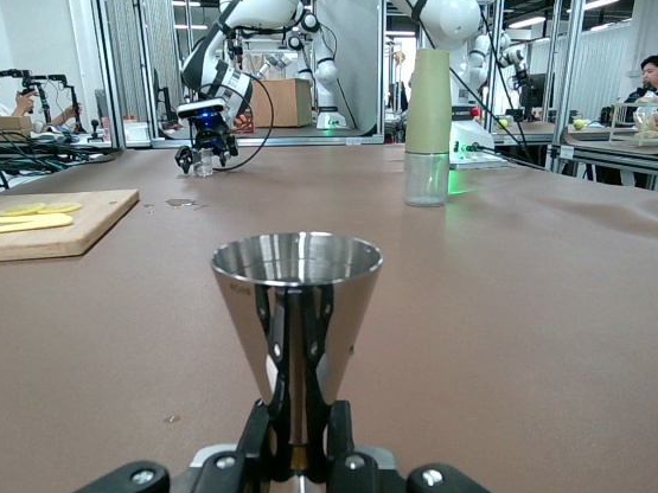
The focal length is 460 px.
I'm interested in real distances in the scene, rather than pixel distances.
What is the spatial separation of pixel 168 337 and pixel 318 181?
698 mm

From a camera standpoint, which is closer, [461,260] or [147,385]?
[147,385]

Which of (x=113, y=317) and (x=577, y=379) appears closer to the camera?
(x=577, y=379)

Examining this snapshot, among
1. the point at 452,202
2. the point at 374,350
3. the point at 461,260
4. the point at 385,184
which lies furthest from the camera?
the point at 385,184

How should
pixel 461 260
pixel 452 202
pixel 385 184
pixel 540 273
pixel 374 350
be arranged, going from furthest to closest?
pixel 385 184 > pixel 452 202 > pixel 461 260 > pixel 540 273 > pixel 374 350

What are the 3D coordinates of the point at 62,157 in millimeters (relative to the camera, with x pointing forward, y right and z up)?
(1449, -842, 283)

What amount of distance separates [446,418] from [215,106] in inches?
39.12

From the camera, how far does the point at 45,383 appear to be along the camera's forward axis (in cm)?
26.8

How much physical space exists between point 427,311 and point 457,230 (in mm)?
251

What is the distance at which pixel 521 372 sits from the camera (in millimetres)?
272

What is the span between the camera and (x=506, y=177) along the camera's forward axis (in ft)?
3.290

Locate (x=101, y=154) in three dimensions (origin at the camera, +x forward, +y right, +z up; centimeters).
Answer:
(167.5, -83.0, 33.5)

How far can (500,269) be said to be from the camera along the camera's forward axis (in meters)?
0.444

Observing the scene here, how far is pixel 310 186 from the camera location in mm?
917

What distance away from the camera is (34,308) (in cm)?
36.8

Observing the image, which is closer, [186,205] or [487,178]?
[186,205]

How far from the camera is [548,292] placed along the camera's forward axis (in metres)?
0.390

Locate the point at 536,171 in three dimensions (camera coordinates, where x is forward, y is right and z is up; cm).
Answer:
(109.8, 49.8, 18.1)

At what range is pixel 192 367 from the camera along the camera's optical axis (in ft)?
0.922

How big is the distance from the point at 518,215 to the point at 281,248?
619 mm

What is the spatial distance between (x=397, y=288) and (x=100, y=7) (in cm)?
177.4

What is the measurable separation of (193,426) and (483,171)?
102.5cm

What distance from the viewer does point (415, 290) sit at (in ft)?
1.303
